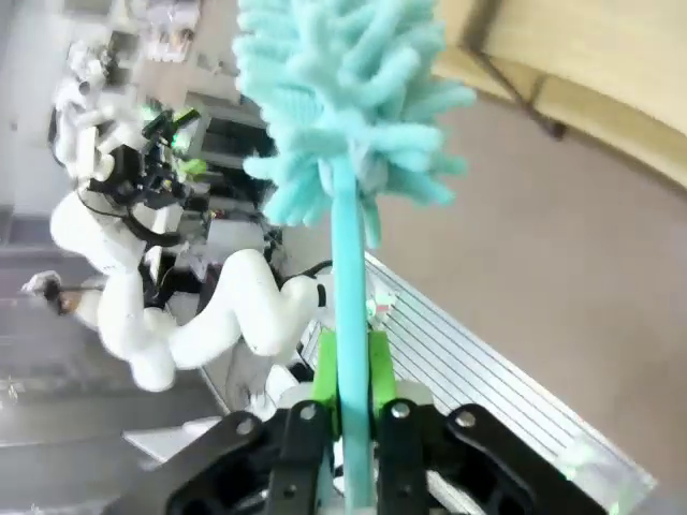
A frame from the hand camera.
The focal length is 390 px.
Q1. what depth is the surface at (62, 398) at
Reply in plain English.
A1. Somewhere near 261.3 centimeters.

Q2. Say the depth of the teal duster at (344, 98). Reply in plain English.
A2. The teal duster at (344, 98) sits about 11.3 centimeters away.

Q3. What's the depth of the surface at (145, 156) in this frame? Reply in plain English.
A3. Roughly 50.7 centimeters.

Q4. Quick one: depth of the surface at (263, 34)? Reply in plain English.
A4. 12.5 centimeters or so.

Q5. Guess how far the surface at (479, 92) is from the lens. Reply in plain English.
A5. It's roughly 68.5 centimeters from the lens.

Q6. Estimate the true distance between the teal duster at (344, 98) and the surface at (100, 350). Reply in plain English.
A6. Roughly 417.0 centimeters in a straight line.

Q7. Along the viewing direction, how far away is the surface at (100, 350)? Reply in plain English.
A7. It's 334.4 centimeters away.

